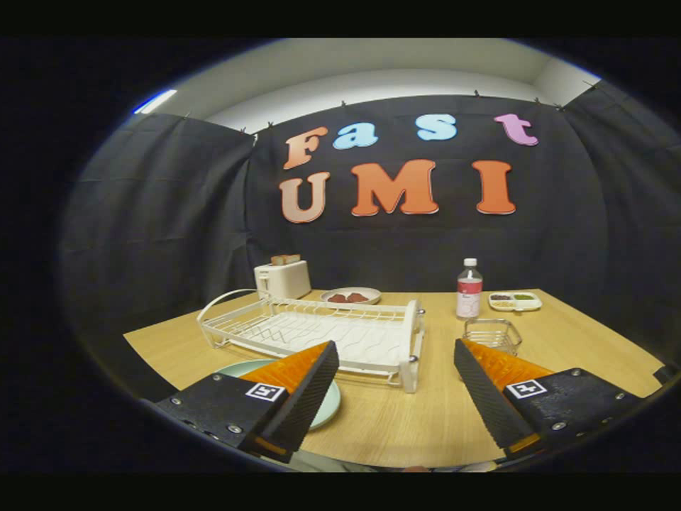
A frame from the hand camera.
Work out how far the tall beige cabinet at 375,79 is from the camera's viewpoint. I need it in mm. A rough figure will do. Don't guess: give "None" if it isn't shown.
None
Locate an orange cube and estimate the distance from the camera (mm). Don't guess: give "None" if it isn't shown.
None
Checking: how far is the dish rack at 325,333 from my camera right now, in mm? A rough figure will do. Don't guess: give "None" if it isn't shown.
472 millimetres
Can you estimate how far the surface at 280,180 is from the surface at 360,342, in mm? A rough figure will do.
958 millimetres
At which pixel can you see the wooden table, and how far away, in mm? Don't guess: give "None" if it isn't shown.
425,419, 184 millimetres
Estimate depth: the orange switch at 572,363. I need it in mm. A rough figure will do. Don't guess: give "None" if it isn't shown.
None
